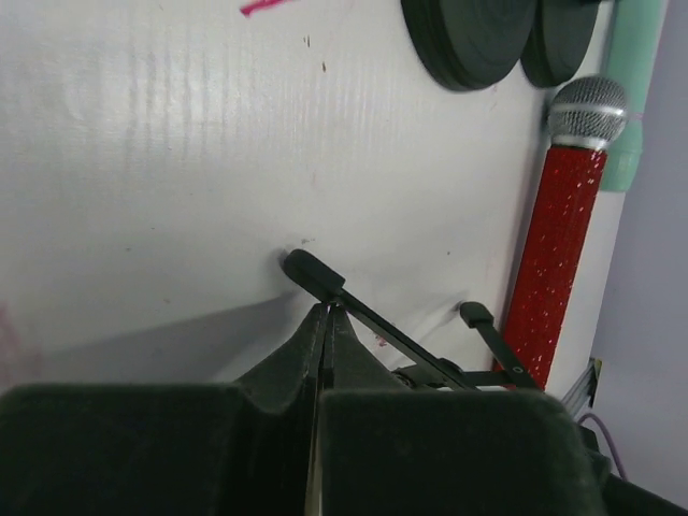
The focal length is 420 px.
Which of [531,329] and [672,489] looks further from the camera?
[672,489]

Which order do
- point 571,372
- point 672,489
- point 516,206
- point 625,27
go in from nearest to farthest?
point 516,206 < point 625,27 < point 571,372 < point 672,489

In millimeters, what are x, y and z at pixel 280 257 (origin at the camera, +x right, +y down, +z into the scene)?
(-23, -2, 148)

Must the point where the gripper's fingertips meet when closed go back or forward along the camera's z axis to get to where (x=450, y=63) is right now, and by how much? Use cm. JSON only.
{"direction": "forward", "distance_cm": 3.3}

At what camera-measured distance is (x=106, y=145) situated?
10.0cm

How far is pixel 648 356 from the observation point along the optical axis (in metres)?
0.65

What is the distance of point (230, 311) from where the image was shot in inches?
5.41

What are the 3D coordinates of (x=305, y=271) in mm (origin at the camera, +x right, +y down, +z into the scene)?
(-14, 3, 142)

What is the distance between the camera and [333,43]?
144 millimetres

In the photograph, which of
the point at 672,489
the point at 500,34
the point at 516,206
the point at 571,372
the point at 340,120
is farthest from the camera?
the point at 672,489

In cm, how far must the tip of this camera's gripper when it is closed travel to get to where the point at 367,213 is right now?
5.1

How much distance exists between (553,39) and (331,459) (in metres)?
0.29

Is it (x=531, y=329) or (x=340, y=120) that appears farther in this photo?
(x=531, y=329)

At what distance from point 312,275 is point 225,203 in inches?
1.44

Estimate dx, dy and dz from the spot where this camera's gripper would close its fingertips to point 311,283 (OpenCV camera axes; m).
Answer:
(-0.006, -0.012, -0.006)

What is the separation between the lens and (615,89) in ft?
0.90

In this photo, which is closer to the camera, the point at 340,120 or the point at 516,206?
the point at 340,120

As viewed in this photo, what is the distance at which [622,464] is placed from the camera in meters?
0.71

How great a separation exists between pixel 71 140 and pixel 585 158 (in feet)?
0.97

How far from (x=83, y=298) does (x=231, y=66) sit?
0.07 metres

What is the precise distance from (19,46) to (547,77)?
0.27 m

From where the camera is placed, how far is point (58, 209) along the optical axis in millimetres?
96

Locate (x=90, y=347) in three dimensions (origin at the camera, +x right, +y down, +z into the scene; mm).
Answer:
(-66, 22, 107)

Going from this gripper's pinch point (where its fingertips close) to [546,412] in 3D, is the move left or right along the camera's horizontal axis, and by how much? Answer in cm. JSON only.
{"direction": "right", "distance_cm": 2.2}

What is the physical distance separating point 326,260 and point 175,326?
0.206 ft

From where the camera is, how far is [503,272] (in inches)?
12.14

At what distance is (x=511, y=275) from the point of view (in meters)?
0.32
